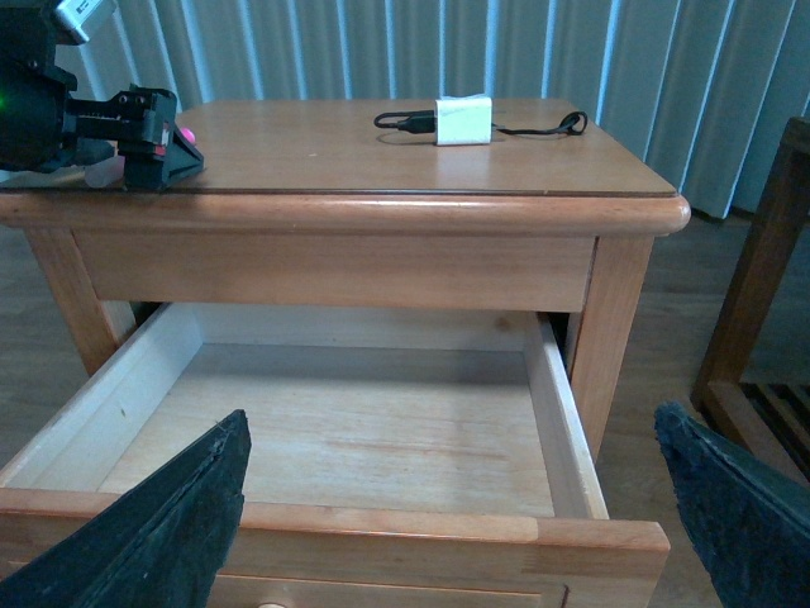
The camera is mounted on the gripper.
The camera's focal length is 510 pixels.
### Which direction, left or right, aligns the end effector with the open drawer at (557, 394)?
Right.

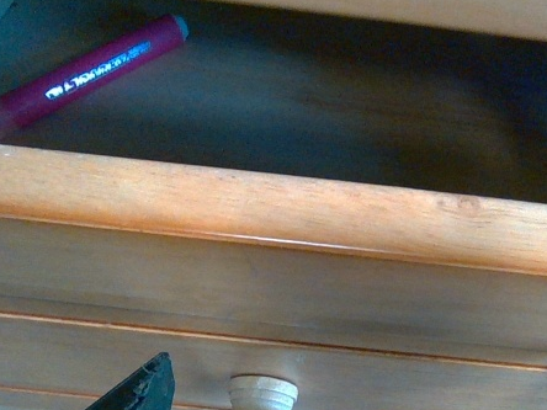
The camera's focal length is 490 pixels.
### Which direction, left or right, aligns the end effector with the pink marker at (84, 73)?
Left.

